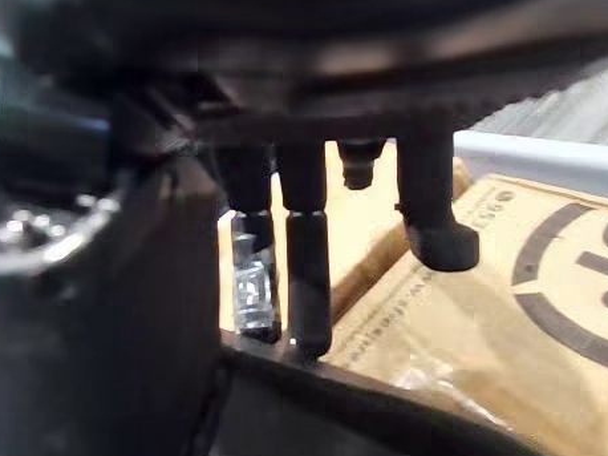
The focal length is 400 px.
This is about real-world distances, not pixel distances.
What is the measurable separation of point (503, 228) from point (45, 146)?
7.23 inches

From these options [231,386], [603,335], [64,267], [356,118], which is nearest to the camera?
[64,267]

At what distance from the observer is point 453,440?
0.322 feet

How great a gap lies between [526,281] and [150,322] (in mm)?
151

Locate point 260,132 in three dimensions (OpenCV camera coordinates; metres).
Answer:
(-0.007, -0.015, 0.061)

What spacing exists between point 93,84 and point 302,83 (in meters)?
0.026

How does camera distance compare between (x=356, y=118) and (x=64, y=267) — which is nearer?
(x=64, y=267)

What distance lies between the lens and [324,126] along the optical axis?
0.064 metres

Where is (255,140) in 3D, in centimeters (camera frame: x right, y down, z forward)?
(-0.8, -1.4, 6.3)

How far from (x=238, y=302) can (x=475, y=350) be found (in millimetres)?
89

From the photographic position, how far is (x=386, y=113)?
6.3 centimetres

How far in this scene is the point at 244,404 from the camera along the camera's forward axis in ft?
0.373

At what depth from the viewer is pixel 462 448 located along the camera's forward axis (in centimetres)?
9.7

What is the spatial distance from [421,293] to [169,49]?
15.4 cm

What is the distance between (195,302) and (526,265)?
0.482 feet

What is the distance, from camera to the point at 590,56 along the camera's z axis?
57 millimetres

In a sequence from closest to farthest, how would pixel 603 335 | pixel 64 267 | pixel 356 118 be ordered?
1. pixel 64 267
2. pixel 356 118
3. pixel 603 335

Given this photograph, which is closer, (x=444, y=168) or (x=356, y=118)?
(x=356, y=118)

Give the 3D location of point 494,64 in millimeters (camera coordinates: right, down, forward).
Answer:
(26, -22, 55)

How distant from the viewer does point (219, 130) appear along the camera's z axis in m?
0.060

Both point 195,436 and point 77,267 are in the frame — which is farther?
point 195,436

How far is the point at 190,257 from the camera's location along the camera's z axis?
0.060 meters

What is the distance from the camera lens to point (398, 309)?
176 mm
